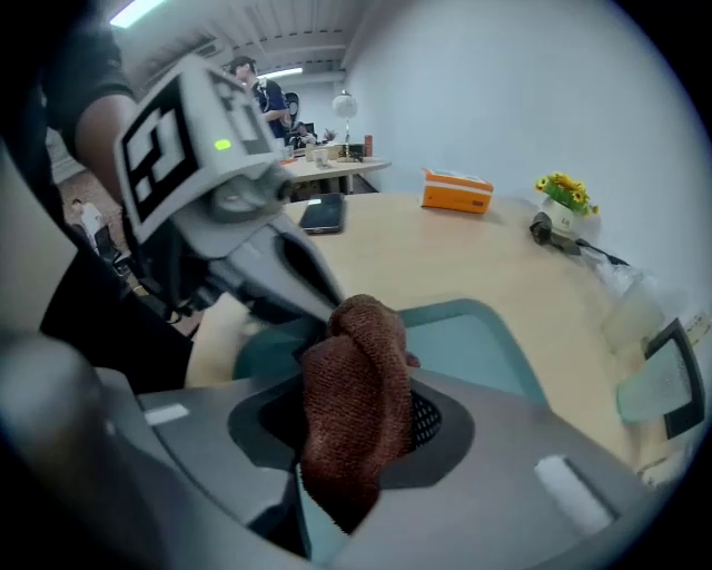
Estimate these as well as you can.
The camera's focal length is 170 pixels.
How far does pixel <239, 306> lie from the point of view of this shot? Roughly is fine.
7 inches
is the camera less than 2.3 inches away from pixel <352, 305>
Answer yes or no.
no
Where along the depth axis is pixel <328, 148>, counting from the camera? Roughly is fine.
34 inches
